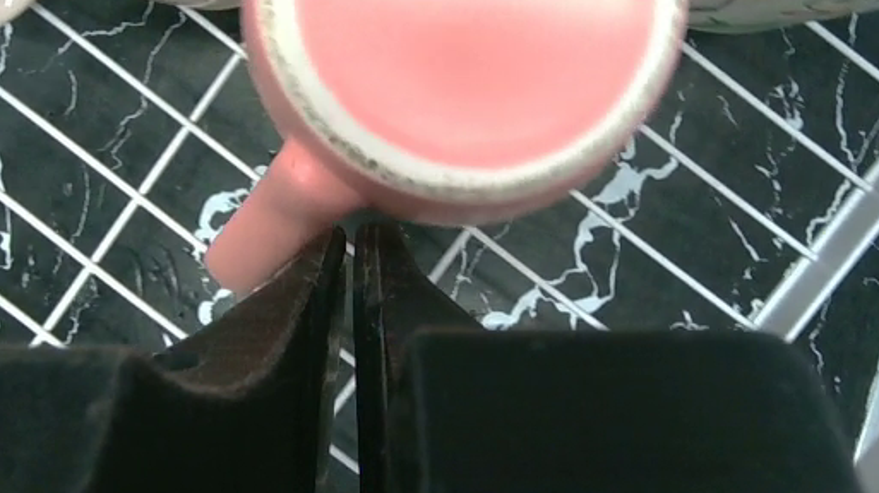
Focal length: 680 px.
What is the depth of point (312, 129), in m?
0.095
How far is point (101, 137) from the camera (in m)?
0.241
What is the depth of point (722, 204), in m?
0.238
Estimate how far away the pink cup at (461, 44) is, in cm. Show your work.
Physical size ≈ 5.9 cm
Edge pixels: (244, 12), (669, 75)
Size in pixels = √((669 − 244)² + (75 − 12)²) = 430 px
Depth = focal length × physical size ÷ size in pixels = 680 × 5.9 ÷ 430 = 9.3 cm
